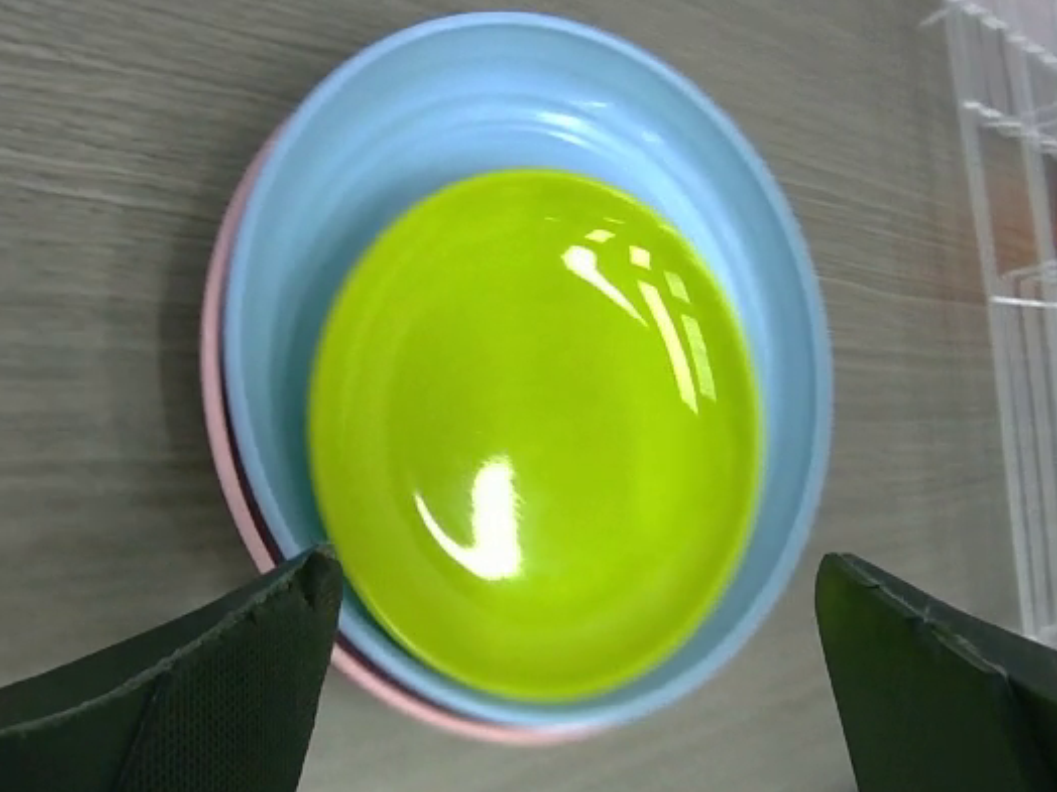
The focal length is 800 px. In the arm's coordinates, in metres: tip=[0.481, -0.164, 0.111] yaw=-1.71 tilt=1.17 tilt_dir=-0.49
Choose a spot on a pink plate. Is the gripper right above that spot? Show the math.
Pink plate: pixel (356, 670)
Where the gripper would land: (410, 574)
Offset right in the image ≈ -0.018 m
Offset up in the image ≈ -0.022 m
Image right, in the arm's axes = (cos(yaw), sin(yaw)) = (cos(-1.71), sin(-1.71)) = (-0.139, -0.990)
Image up, in the arm's axes = (-sin(yaw), cos(yaw)) = (0.990, -0.139)
Move = offset right * image right + offset up * image up = -0.018 * (-0.139, -0.990) + (-0.022) * (0.990, -0.139) = (-0.019, 0.021) m
New position = tip + move = (0.481, -0.164) + (-0.019, 0.021) = (0.462, -0.143) m
Distance to move = sqrt((-0.019)^2 + 0.021^2) = 0.028 m
Lined up (within 0.02 m)? 0.028 >= 0.02, so no
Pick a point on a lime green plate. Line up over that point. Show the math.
Lime green plate: pixel (535, 438)
Where the gripper would land: (410, 574)
Offset right in the image ≈ 0.042 m
Offset up in the image ≈ 0.042 m
Image right, in the arm's axes = (cos(yaw), sin(yaw)) = (cos(-1.71), sin(-1.71)) = (-0.139, -0.990)
Image up, in the arm's axes = (-sin(yaw), cos(yaw)) = (0.990, -0.139)
Move = offset right * image right + offset up * image up = 0.042 * (-0.139, -0.990) + 0.042 * (0.990, -0.139) = (0.036, -0.047) m
New position = tip + move = (0.481, -0.164) + (0.036, -0.047) = (0.517, -0.211) m
Distance to move = sqrt(0.036^2 + (-0.047)^2) = 0.059 m
Lined up to begin with (within 0.02 m)? 0.059 >= 0.02, so no
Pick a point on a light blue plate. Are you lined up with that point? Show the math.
Light blue plate: pixel (464, 95)
Where the gripper would land: (410, 574)
Offset right in the image ≈ 0.005 m
Offset up in the image ≈ 0.133 m
Image right, in the arm's axes = (cos(yaw), sin(yaw)) = (cos(-1.71), sin(-1.71)) = (-0.139, -0.990)
Image up, in the arm's axes = (-sin(yaw), cos(yaw)) = (0.990, -0.139)
Move = offset right * image right + offset up * image up = 0.005 * (-0.139, -0.990) + 0.133 * (0.990, -0.139) = (0.131, -0.023) m
New position = tip + move = (0.481, -0.164) + (0.131, -0.023) = (0.612, -0.187) m
Distance to move = sqrt(0.131^2 + (-0.023)^2) = 0.133 m
Lined up (within 0.02 m)? 0.133 >= 0.02, so no
